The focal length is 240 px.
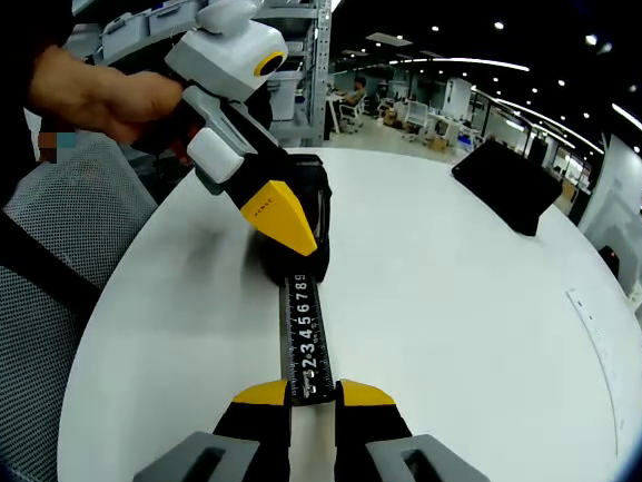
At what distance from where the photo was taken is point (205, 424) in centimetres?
9.3

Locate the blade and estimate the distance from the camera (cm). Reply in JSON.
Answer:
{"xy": [303, 332], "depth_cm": 13.9}

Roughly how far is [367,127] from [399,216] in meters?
4.725

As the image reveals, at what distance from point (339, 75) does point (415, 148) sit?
2.806 meters

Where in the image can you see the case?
(314,219)

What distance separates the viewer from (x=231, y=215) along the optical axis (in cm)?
27.5

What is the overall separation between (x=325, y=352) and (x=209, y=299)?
0.101 metres

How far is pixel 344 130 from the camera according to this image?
155.13 inches

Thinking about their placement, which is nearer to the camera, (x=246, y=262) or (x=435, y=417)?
(x=435, y=417)

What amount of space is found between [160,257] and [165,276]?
0.034 m

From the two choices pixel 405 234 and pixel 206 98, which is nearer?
pixel 206 98

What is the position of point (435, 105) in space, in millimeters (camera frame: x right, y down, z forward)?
(2700, -3285, 4444)

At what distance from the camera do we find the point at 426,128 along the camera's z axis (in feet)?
12.561

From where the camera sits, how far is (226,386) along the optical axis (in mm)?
115

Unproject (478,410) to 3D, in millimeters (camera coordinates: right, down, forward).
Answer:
(111, 111, 102)

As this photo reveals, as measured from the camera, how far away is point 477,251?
239mm

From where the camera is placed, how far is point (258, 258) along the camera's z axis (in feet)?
0.697

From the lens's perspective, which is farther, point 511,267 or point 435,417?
point 511,267

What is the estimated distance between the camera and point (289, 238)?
0.146 meters
